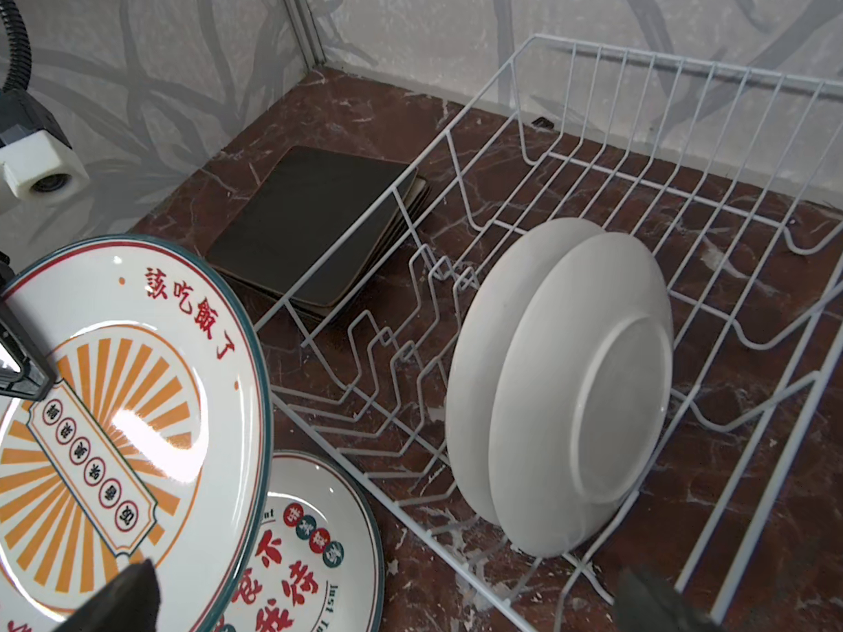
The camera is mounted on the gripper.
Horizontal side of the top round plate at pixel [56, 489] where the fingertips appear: right
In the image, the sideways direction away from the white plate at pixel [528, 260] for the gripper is left.
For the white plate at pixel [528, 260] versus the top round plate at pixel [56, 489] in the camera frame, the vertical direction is up.
